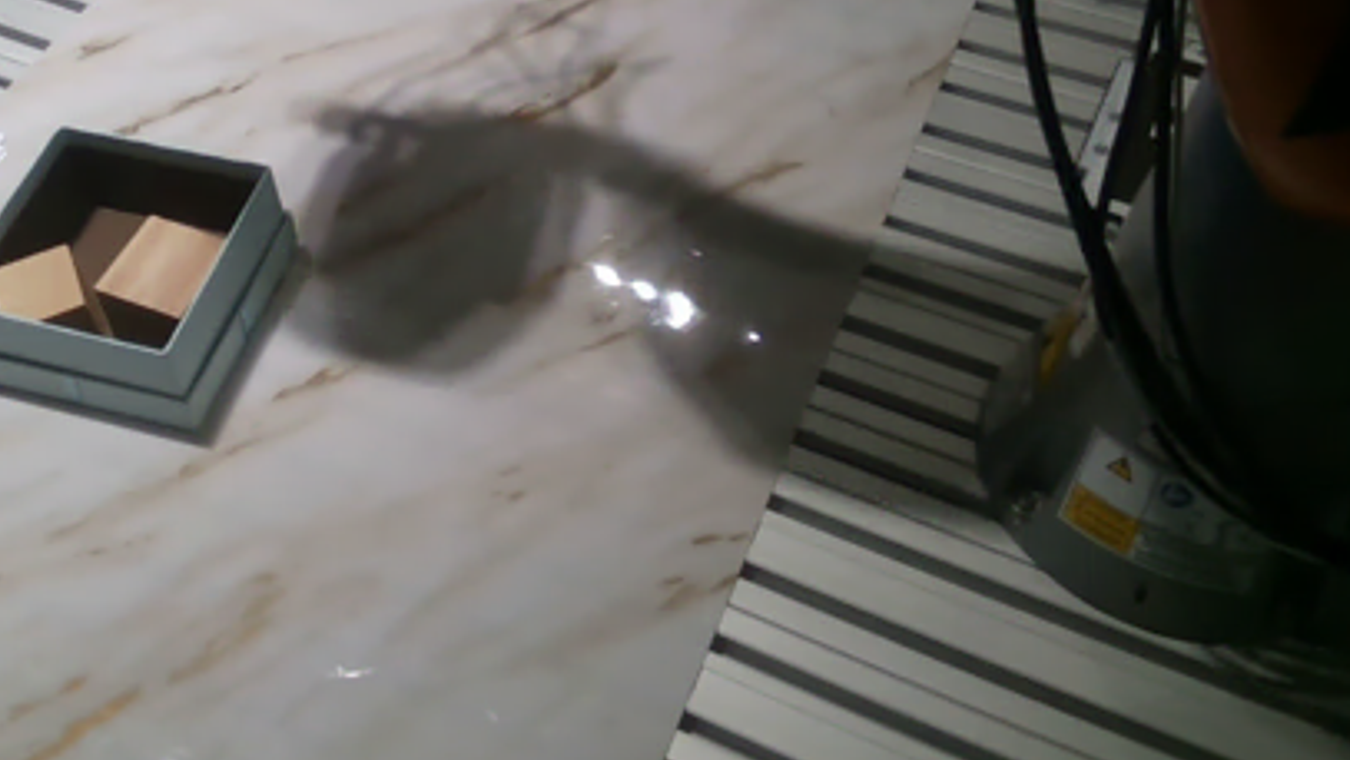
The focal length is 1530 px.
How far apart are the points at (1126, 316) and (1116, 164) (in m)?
0.076
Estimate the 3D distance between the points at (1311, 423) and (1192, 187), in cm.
11.5
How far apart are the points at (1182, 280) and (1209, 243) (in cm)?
2.0
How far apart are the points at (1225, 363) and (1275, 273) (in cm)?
4.4
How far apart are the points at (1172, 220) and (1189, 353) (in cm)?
6.0
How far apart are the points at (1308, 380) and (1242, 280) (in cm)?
5.0
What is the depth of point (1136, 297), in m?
0.693
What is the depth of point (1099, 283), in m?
0.713
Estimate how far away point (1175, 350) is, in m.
0.680
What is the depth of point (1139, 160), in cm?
70.9
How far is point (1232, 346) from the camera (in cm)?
66.5
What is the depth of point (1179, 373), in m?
0.683
